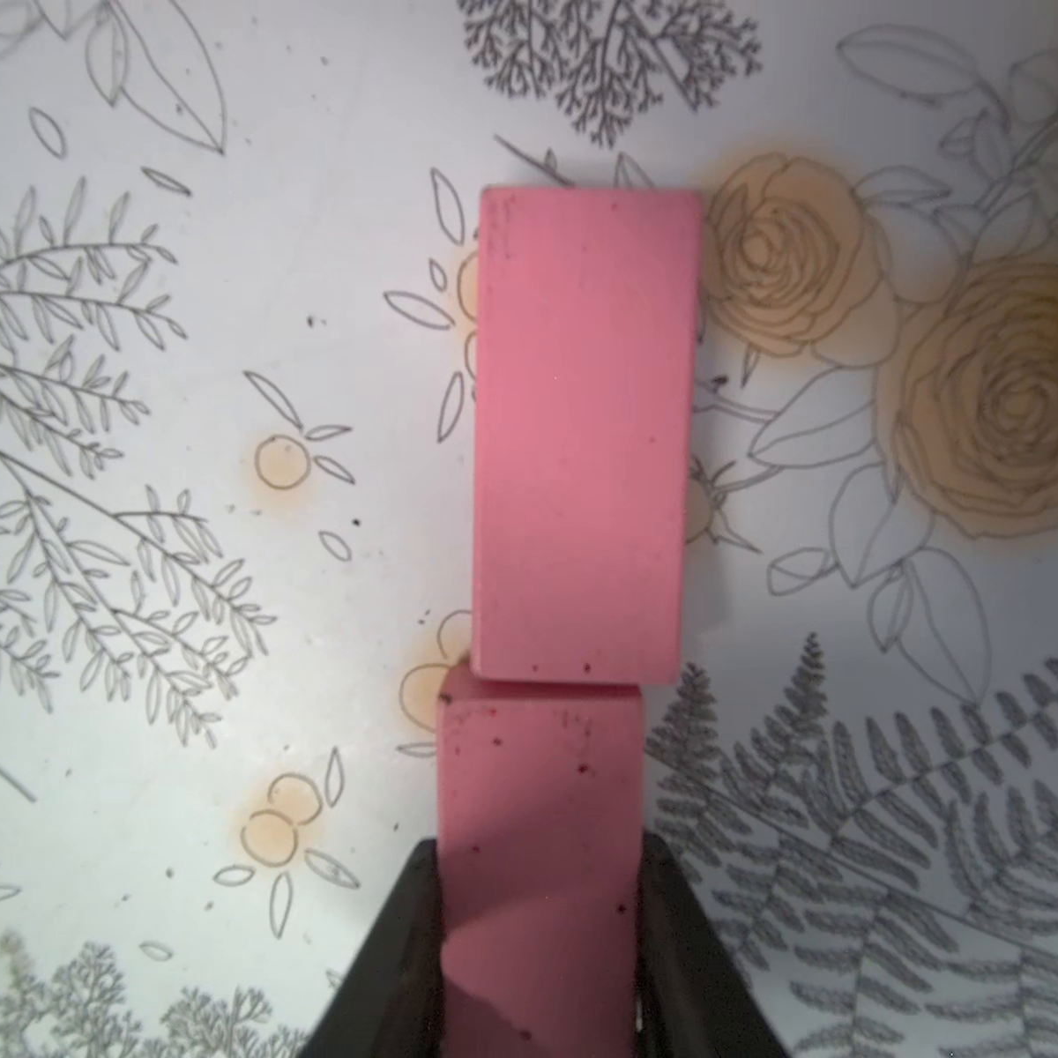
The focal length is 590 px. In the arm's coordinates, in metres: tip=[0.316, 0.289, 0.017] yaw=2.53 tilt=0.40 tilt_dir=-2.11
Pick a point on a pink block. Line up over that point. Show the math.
Pink block: at (540, 806)
Going straight down, the gripper lands at: (536, 871)
Gap right in the image ≈ 0.001 m
Gap up in the image ≈ 0.016 m
Image right, in the arm's axes = (cos(yaw), sin(yaw)) = (cos(2.53), sin(2.53)) = (-0.819, 0.574)
Image up, in the arm's axes = (-sin(yaw), cos(yaw)) = (-0.574, -0.819)
Move = gap right * image right + gap up * image up = 0.001 * (-0.819, 0.574) + 0.016 * (-0.574, -0.819) = (-0.010, -0.013) m
Target = tip + move = (0.316, 0.289) + (-0.010, -0.013) = (0.306, 0.276) m
Length of the move = sqrt((-0.010)^2 + (-0.013)^2) = 0.016 m
Already lined up (within 0.02 m)? 0.016 < 0.02, so yes
